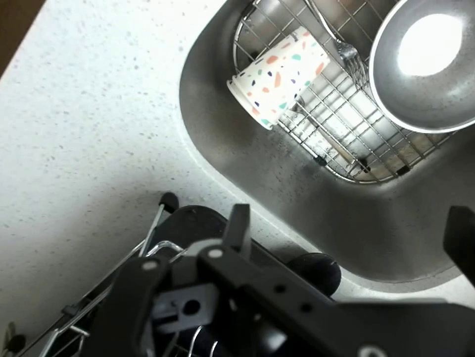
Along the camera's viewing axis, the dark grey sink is 0.505 meters out.
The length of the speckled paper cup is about 0.121 meters.
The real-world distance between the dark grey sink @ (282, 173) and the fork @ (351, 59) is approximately 0.189 meters.
